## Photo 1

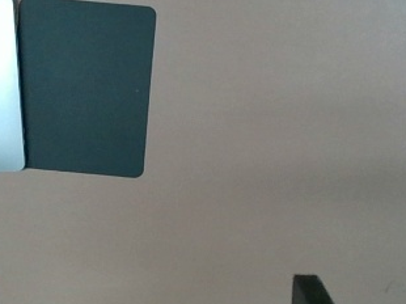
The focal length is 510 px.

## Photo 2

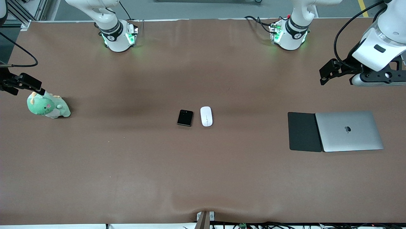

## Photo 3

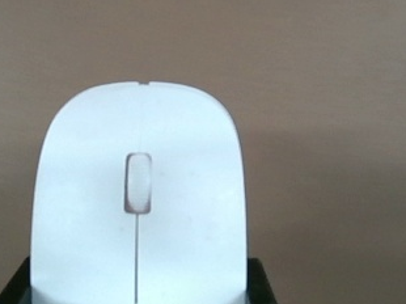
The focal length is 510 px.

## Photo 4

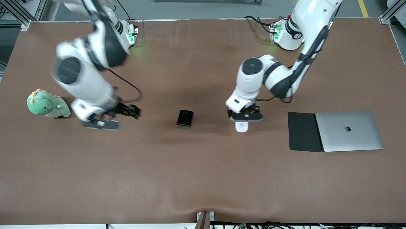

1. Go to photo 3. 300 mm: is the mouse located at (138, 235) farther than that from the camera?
No
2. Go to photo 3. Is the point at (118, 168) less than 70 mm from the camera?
No
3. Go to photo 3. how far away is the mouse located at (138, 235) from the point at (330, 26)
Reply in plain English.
I'd say 184 mm.
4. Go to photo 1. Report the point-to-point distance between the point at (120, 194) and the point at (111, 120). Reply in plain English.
They're about 93 mm apart.
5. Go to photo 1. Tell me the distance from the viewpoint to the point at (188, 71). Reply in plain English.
607 mm.
